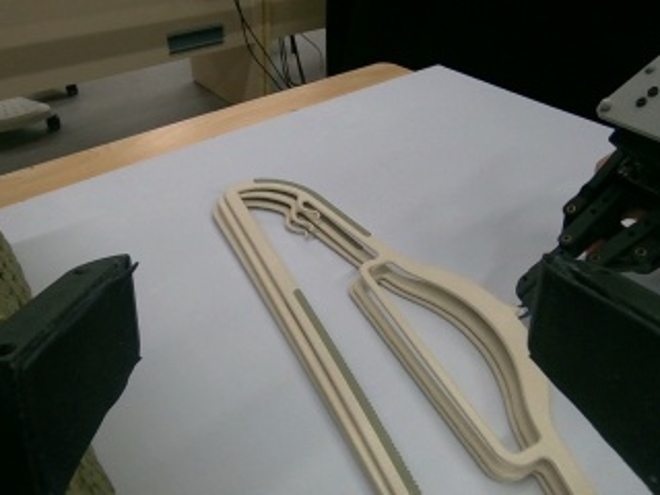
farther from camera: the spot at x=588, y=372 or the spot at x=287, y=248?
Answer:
the spot at x=287, y=248
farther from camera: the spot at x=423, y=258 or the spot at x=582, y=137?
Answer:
the spot at x=582, y=137
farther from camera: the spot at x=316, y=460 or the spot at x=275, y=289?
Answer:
the spot at x=275, y=289
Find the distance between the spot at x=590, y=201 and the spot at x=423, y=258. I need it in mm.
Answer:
approximately 116 millimetres
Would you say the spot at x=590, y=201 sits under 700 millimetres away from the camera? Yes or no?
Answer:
yes
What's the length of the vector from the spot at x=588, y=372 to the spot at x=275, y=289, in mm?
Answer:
approximately 249 millimetres
